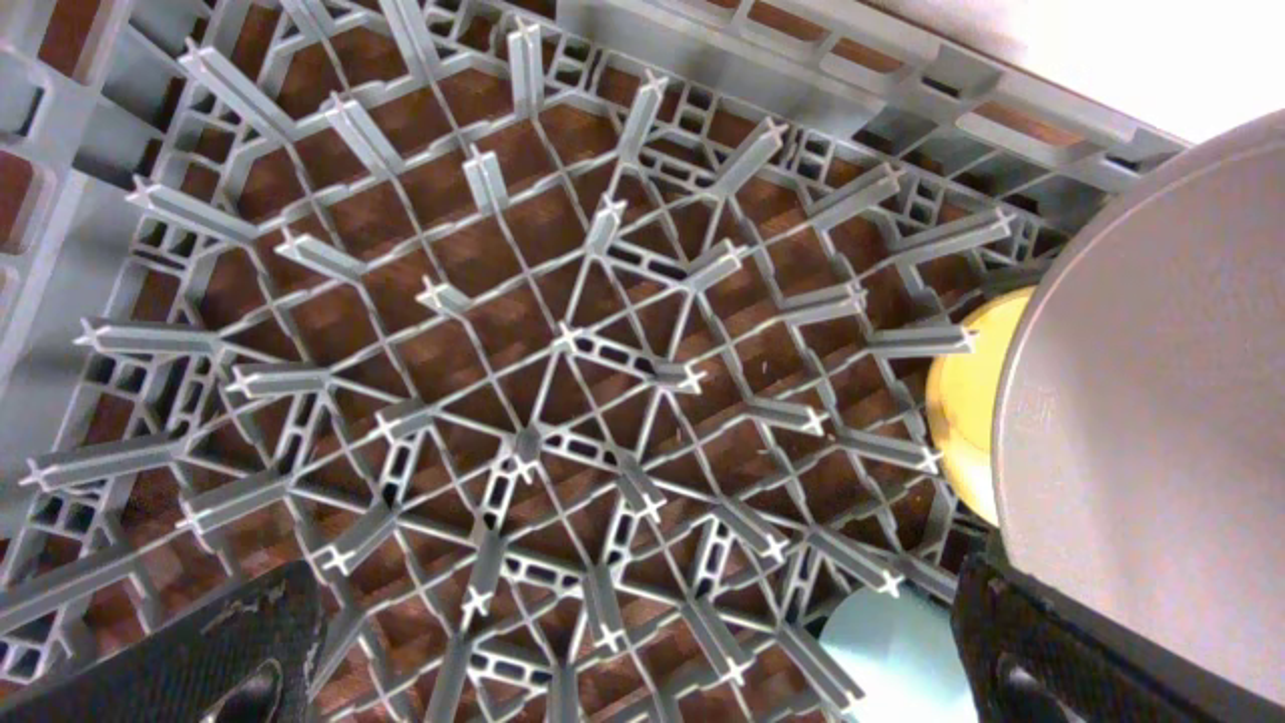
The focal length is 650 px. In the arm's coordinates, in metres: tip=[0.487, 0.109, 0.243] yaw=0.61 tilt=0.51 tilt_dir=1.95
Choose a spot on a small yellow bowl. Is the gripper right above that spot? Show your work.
Small yellow bowl: at (960, 372)
Where the gripper would land: (577, 448)
Gap right in the picture ≈ 0.170 m
Gap up in the picture ≈ 0.040 m
Picture right, in the arm's axes = (cos(yaw), sin(yaw)) = (cos(0.61), sin(0.61)) = (0.820, 0.573)
Picture up, in the arm's axes = (-sin(yaw), cos(yaw)) = (-0.573, 0.820)
Move = gap right · picture right + gap up · picture up = 0.170 · (0.820, 0.573) + 0.040 · (-0.573, 0.820) = (0.116, 0.130) m
New position = tip + move = (0.487, 0.109) + (0.116, 0.130) = (0.603, 0.239) m
Length of the move = √(0.116² + 0.130²) = 0.174 m
Lined up (within 0.02 m)? 0.174 ≥ 0.02, so no
